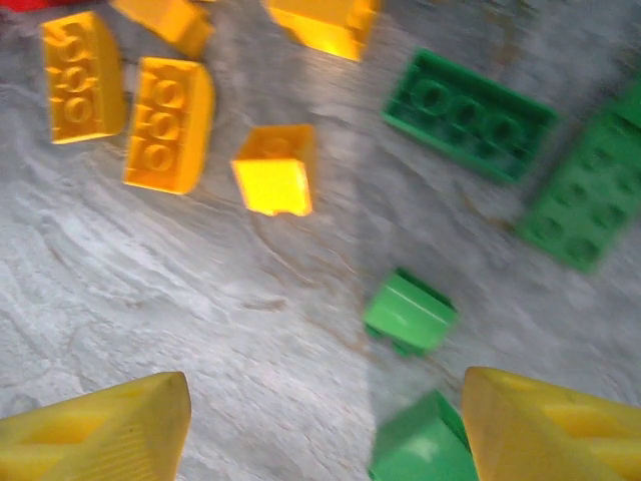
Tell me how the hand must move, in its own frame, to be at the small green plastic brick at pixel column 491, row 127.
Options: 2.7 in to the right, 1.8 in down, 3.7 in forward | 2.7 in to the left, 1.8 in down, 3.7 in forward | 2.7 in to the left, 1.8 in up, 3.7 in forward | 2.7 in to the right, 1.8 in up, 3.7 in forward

2.7 in to the right, 1.8 in up, 3.7 in forward

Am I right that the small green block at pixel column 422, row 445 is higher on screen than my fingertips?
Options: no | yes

no

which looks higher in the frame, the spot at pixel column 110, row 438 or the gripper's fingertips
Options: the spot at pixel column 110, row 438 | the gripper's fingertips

the gripper's fingertips

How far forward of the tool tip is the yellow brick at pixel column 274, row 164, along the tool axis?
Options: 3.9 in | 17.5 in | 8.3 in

3.9 in

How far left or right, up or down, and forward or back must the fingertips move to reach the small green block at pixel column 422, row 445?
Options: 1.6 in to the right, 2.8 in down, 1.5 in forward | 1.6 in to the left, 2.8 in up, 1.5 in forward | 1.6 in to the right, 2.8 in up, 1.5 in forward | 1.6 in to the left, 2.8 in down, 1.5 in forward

1.6 in to the right, 2.8 in down, 1.5 in forward

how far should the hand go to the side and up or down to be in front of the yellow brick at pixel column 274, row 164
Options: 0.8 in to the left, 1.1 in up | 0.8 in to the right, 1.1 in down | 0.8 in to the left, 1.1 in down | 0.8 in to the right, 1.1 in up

0.8 in to the left, 1.1 in up

